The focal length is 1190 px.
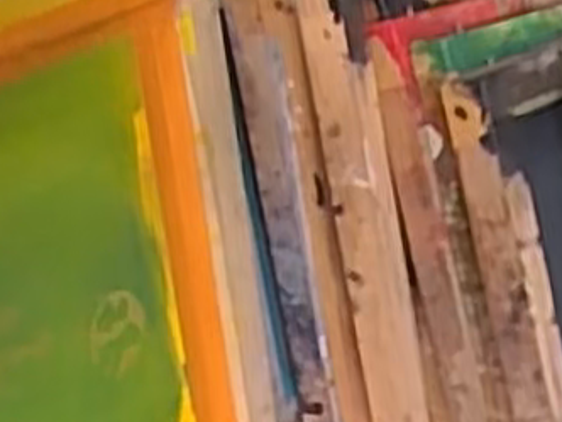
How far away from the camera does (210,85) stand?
0.882 m

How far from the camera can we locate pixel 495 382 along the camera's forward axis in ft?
3.014

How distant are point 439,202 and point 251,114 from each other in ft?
0.547

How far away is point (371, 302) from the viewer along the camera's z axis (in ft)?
3.194

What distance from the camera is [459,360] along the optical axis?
37.25 inches

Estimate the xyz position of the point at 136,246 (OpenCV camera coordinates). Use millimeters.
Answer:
(-105, 26, 855)

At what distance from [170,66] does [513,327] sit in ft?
1.019

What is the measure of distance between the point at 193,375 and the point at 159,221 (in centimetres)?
13.5

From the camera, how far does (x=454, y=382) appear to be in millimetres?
957

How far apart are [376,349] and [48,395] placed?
0.312 meters

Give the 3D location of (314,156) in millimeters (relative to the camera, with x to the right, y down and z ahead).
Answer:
(26, -43, 959)

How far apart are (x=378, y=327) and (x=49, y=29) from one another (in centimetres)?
40.2

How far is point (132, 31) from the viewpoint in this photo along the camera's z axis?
0.788 metres

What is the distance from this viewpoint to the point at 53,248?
0.771 m

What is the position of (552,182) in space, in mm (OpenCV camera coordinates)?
(210, -22, 923)

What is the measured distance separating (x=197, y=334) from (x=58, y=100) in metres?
0.257

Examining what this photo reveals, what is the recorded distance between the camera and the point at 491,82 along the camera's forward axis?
85.7 centimetres

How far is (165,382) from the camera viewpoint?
900mm
